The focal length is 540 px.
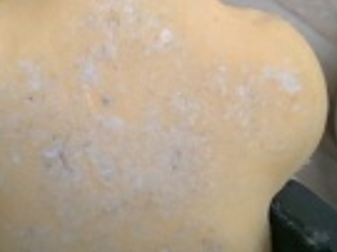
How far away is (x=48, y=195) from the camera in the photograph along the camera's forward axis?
0.07m

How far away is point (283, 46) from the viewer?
0.08 m

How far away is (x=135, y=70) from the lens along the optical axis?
0.232ft

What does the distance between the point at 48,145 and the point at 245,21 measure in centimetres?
3.1

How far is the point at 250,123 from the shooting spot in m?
0.08

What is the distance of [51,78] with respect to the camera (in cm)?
6.8

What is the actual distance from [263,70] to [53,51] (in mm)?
28

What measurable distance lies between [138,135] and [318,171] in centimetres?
9.3

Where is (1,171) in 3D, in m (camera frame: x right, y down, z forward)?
(-0.022, 0.006, 0.068)

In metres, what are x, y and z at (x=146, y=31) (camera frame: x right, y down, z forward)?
(-0.003, -0.012, 0.071)

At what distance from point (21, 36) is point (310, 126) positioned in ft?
0.14

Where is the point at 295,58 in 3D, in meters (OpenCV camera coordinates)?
(0.016, -0.009, 0.079)

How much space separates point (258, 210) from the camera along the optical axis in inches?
3.18

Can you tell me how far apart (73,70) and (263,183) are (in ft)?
0.10

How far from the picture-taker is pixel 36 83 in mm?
68

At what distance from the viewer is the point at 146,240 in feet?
0.24

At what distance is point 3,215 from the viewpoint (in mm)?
68
